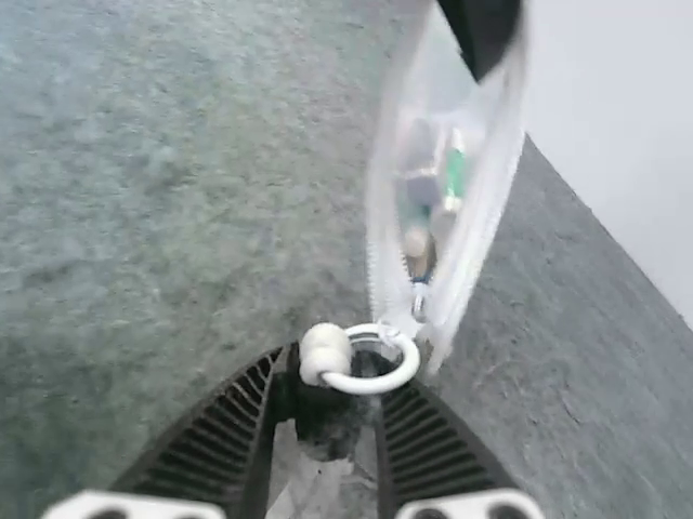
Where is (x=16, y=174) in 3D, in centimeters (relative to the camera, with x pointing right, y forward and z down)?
(-18.9, 27.1, -4.7)

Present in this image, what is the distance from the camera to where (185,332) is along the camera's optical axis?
0.260 m

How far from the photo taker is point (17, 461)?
0.671ft

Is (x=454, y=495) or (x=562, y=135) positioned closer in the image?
(x=454, y=495)

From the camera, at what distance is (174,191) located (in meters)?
0.302

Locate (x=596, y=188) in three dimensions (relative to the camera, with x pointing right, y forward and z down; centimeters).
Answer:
(24.2, 49.6, -7.2)

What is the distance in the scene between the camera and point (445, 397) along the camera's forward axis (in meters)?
0.296

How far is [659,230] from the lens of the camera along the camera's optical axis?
460mm

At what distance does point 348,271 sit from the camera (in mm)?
319

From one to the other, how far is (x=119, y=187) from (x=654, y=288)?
431 mm

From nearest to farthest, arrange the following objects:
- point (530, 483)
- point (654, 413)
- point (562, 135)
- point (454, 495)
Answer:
1. point (454, 495)
2. point (530, 483)
3. point (654, 413)
4. point (562, 135)

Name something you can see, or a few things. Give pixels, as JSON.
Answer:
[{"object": "stationery", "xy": [454, 174]}]

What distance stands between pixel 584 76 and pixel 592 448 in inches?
13.88

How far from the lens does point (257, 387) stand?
0.364 feet

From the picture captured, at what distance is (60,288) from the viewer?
24.8cm

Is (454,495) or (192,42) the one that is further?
(192,42)

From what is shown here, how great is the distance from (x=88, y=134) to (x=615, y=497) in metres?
0.395

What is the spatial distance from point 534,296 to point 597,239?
11.4 centimetres
